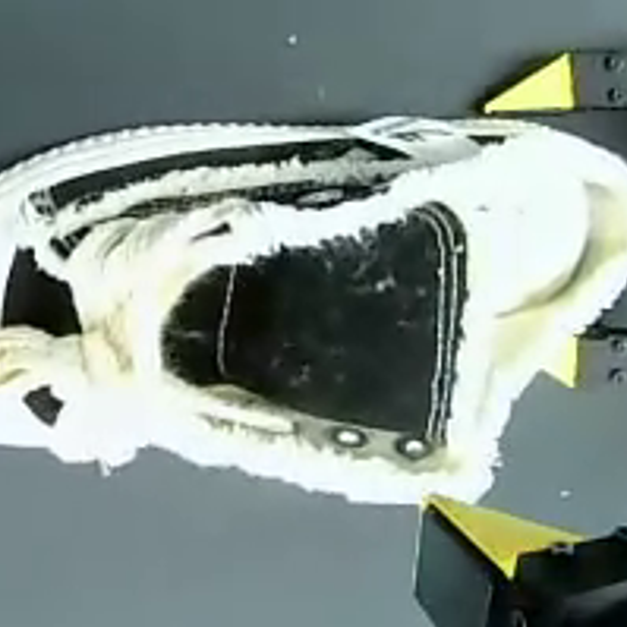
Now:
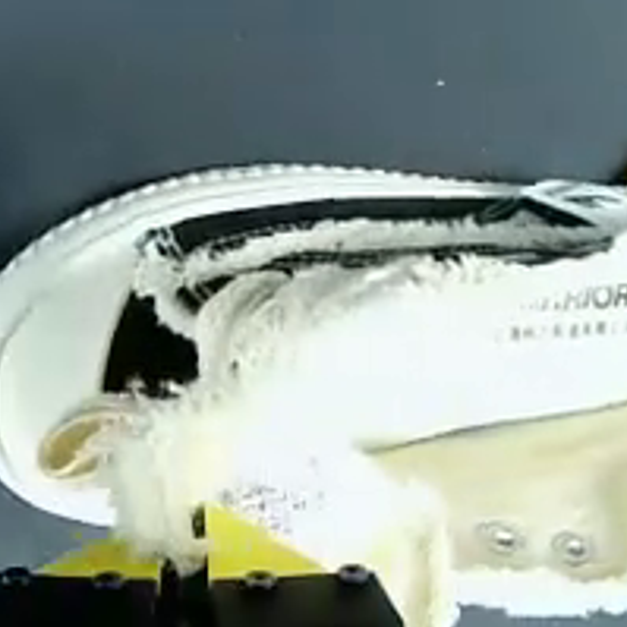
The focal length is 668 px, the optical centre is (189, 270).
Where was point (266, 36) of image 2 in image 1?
[142, 13]
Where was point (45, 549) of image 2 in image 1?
out of view
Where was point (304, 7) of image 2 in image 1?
out of view
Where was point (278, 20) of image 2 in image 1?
out of view
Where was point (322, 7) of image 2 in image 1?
out of view
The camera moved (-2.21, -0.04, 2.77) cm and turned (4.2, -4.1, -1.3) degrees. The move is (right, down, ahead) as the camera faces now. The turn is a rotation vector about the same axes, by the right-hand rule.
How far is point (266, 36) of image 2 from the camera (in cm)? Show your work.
Same point in image 1: (142, 13)
Lens distortion: too large to triangulate
Depth ≈ 19.7 cm
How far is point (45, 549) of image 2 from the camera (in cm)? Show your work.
Same point in image 1: out of view, so can't triangulate
Depth ≈ 21.9 cm
